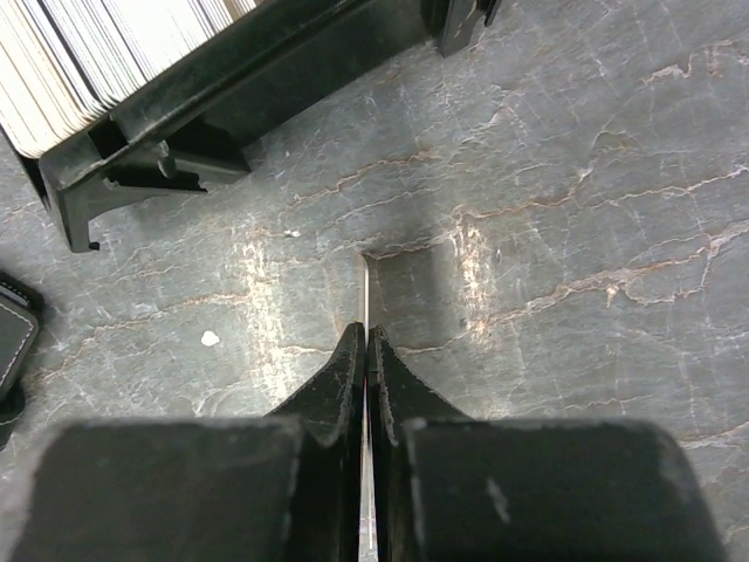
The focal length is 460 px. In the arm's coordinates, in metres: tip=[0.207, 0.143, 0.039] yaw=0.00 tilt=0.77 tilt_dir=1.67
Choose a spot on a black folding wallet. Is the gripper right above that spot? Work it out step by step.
Black folding wallet: pixel (21, 303)
Going straight down, the gripper lands at: (374, 317)
Gap right in the image: about -0.141 m
Gap up in the image: about 0.006 m
Image right, in the arm's axes = (cos(yaw), sin(yaw)) = (cos(0.00), sin(0.00)) = (1.000, 0.000)
Image up, in the arm's axes = (-sin(yaw), cos(yaw)) = (0.000, 1.000)
Move = gap right * image right + gap up * image up = -0.141 * (1.000, 0.000) + 0.006 * (0.000, 1.000) = (-0.141, 0.006) m
Target = tip + move = (0.207, 0.143) + (-0.141, 0.006) = (0.066, 0.149) m
Distance to move = sqrt((-0.141)^2 + 0.006^2) = 0.141 m
Lined up (within 0.02 m)? 0.141 >= 0.02, so no
